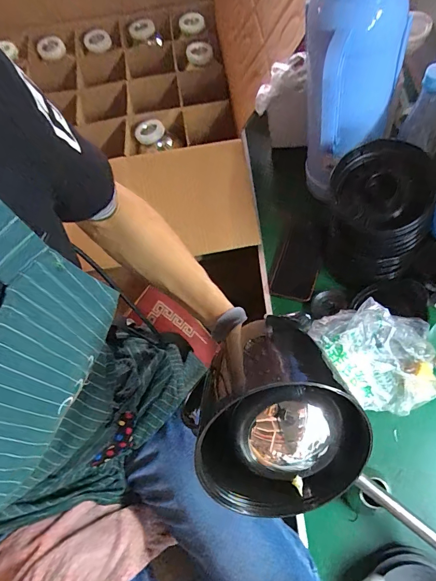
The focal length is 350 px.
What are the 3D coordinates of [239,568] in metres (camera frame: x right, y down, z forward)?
(0.023, 0.297, 0.329)

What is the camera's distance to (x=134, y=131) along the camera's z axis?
2.626 feet

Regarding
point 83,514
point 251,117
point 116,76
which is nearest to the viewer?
point 83,514

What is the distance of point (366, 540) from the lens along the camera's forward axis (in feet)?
1.288

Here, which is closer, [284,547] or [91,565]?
[284,547]

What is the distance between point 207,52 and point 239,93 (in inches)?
5.43

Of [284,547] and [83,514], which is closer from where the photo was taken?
[284,547]

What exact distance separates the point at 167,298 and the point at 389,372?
0.421m

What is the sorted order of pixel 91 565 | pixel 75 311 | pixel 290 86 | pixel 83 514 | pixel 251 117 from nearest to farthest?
1. pixel 75 311
2. pixel 91 565
3. pixel 83 514
4. pixel 290 86
5. pixel 251 117

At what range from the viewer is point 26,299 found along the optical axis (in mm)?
258

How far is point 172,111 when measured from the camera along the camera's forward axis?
80.9 cm

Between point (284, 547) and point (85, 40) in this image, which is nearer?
point (284, 547)

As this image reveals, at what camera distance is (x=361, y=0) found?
0.452 m

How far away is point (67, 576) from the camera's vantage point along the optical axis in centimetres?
38.9

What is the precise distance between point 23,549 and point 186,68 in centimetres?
94.0

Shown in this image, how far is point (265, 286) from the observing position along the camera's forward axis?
63.4cm

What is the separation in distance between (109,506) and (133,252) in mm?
353

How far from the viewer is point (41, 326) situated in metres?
0.272

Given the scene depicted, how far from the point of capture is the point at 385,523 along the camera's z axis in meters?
0.394

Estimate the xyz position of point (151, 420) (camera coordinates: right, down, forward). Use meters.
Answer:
(-0.083, 0.179, 0.468)

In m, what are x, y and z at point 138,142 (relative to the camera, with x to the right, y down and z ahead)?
(-0.140, -0.277, 0.794)

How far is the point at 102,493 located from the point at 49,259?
0.370 metres

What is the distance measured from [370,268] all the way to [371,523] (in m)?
0.371
